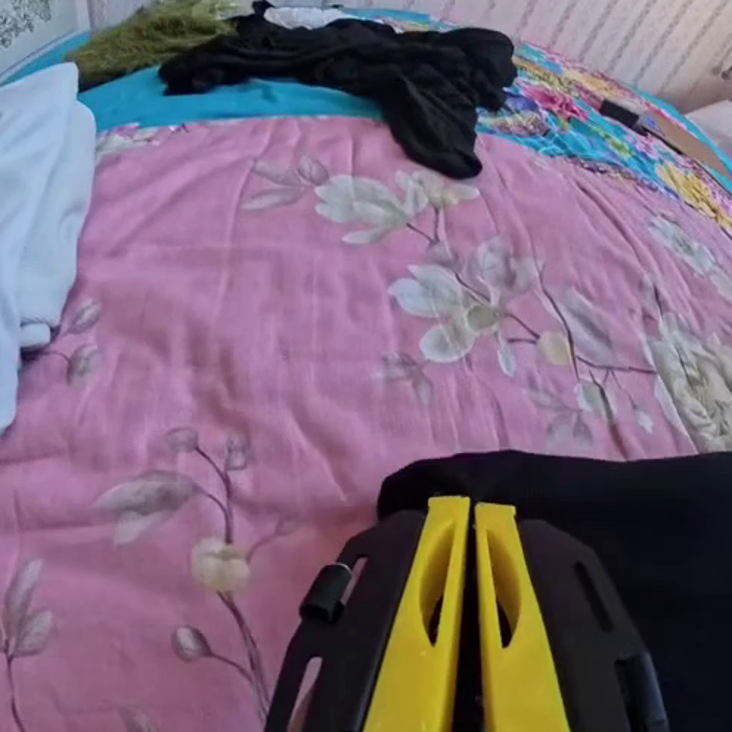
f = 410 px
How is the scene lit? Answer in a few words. Soft, fairly even indoor light.
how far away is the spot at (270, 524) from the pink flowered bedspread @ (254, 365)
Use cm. 10.4
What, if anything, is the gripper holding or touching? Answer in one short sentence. The gripper's jaws are over the edge of a piece of black fabric, but it's unclear whether they are gripping it.
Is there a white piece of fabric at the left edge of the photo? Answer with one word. Yes
